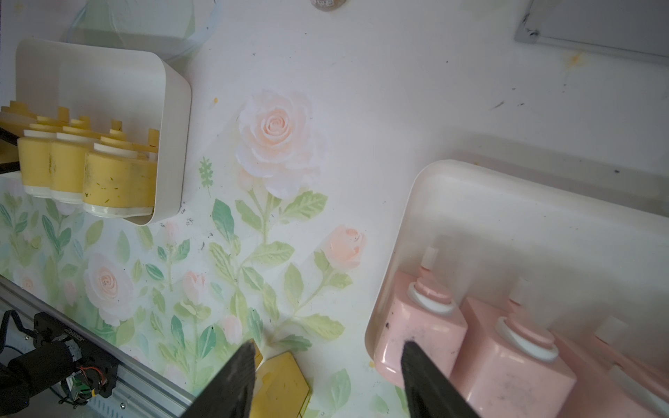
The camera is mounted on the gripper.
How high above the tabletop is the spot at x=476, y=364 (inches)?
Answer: 3.0 inches.
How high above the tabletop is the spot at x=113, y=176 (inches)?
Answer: 3.1 inches.
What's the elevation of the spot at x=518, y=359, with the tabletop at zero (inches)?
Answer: 3.2 inches.
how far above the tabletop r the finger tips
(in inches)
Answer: 6.6 inches.
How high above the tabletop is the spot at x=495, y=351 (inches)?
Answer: 3.1 inches.
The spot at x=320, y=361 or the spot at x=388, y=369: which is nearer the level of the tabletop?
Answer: The spot at x=320, y=361.
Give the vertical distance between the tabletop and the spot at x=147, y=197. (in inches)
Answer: 1.8 inches.
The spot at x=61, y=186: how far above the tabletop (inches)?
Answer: 3.4 inches.
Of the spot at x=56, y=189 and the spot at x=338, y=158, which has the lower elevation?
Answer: The spot at x=338, y=158.
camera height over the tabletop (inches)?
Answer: 10.0 inches.
